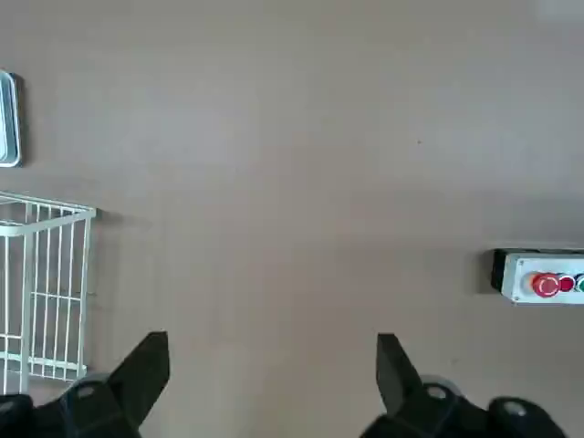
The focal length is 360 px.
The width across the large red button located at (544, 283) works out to 3.9 centimetres.
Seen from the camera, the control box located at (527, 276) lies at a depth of 54.1 centimetres.
